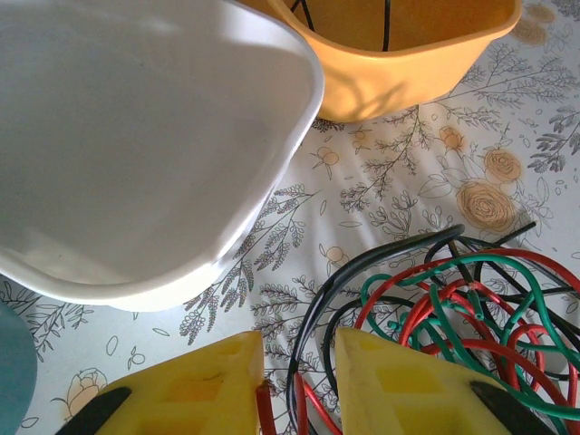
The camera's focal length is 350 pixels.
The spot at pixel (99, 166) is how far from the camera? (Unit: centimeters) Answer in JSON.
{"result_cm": 20.1}
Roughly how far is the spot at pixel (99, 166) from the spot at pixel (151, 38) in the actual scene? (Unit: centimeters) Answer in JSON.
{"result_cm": 9.0}
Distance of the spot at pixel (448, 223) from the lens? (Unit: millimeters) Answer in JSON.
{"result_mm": 215}
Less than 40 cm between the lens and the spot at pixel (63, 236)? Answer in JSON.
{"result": true}
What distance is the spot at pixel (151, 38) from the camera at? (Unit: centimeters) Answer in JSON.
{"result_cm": 22.3}
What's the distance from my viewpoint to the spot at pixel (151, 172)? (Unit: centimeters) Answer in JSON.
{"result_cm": 20.4}
